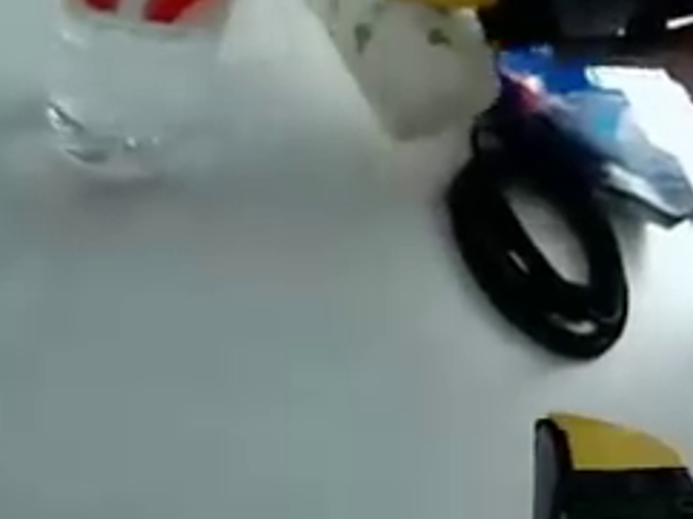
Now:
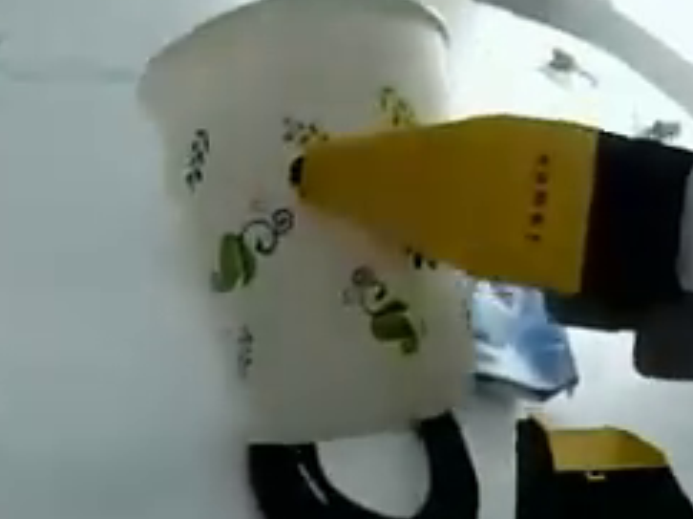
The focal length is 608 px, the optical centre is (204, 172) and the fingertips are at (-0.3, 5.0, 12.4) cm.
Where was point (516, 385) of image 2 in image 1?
[649, 206]
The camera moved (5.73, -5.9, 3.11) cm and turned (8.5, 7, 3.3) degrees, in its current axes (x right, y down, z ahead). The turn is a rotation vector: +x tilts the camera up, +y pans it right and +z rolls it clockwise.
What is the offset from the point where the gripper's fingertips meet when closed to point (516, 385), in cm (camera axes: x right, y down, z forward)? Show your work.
Match in image 1: (649, 206)
Lens distortion: too large to triangulate
Estimated depth ≈ 26.3 cm
Right of the camera ≈ 15.7 cm
Down from the camera ≈ 10.7 cm
From the fingertips = (right, down, depth) - fingertips = (15.7, 10.7, 26.3) - (-0.3, 5.0, 12.4) = (16.0, 5.7, 13.9) cm
Between the fingers? no
